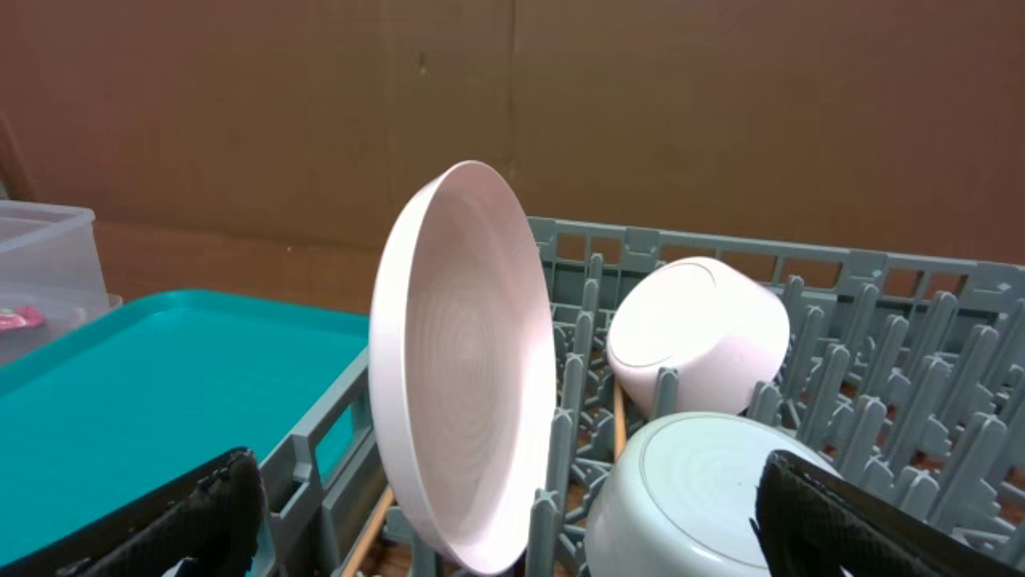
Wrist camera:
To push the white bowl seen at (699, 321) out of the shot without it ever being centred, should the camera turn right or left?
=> left
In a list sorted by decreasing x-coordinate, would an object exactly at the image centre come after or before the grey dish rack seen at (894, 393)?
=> after
